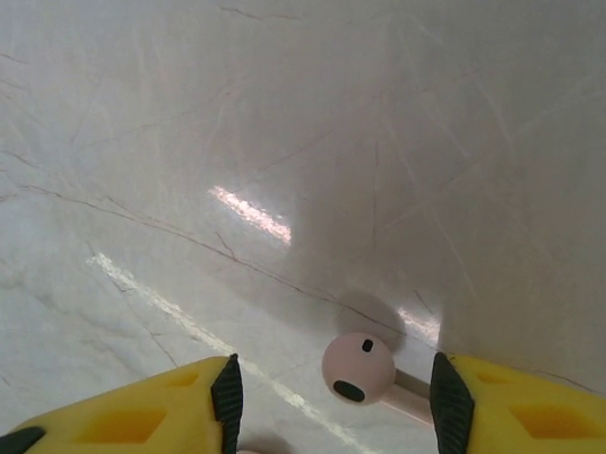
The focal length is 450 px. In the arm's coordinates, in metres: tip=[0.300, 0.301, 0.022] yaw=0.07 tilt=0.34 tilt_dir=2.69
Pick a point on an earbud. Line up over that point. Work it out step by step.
Earbud: at (358, 368)
Going straight down, the gripper lands at: (338, 372)
Offset right in the image ≈ 0.004 m
Offset up in the image ≈ 0.001 m
Image right, in the arm's axes = (cos(yaw), sin(yaw)) = (cos(0.07), sin(0.07)) = (0.998, 0.070)
Image up, in the arm's axes = (-sin(yaw), cos(yaw)) = (-0.070, 0.998)
Move = offset right · image right + offset up · image up = 0.004 · (0.998, 0.070) + 0.001 · (-0.070, 0.998) = (0.004, 0.001) m
Goal = tip + move = (0.300, 0.301) + (0.004, 0.001) = (0.304, 0.302) m
Length of the move = √(0.004² + 0.001²) = 0.004 m
Lined up already (within 0.02 m)? 0.004 < 0.02, so yes
